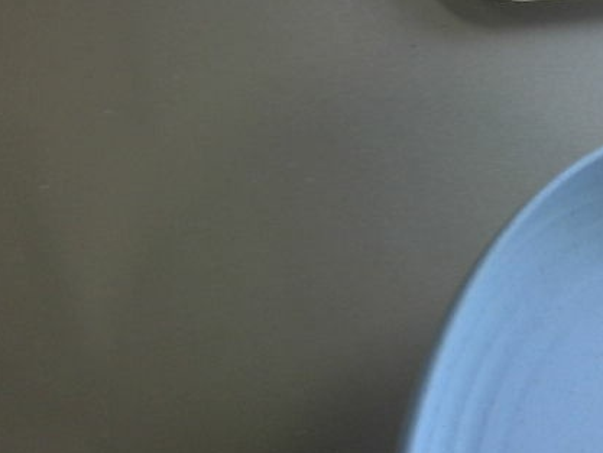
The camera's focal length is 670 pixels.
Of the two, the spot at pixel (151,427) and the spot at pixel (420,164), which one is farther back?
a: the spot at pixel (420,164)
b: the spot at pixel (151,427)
a
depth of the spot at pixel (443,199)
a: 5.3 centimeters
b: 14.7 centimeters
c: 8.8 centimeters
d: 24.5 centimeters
d
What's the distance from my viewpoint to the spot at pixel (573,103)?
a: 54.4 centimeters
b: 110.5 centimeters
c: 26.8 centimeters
c
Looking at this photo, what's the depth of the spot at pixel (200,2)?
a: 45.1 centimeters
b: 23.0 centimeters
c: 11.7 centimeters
b
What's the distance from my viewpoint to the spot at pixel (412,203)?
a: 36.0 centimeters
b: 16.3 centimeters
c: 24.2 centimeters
c
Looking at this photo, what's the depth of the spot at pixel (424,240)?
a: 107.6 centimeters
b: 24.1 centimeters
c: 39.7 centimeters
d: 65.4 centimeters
b
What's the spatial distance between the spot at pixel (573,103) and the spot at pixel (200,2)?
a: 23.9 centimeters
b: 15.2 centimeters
b
